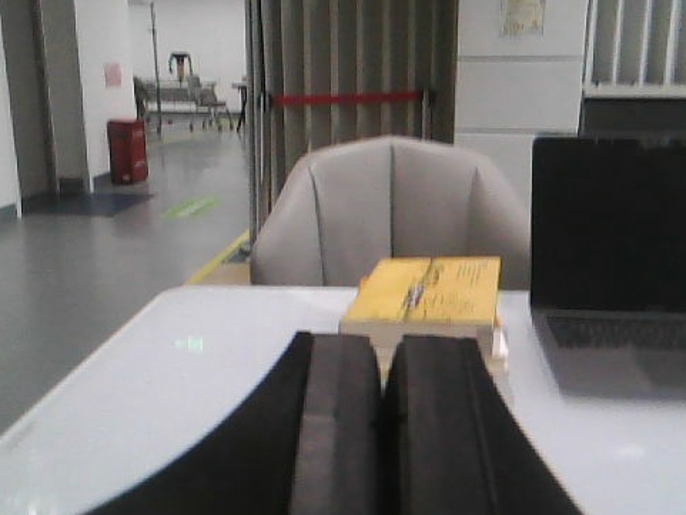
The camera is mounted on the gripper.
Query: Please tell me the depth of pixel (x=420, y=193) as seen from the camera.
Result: I'd say 118.6 cm.
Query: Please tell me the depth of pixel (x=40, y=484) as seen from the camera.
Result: I'd say 52.7 cm.
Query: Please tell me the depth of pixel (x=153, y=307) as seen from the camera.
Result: I'd say 88.5 cm.
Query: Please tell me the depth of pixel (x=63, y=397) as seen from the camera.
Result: I'd say 65.9 cm.
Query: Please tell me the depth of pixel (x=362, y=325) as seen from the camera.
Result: I'd say 65.1 cm.
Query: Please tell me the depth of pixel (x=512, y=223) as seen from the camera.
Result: I'd say 110.7 cm.
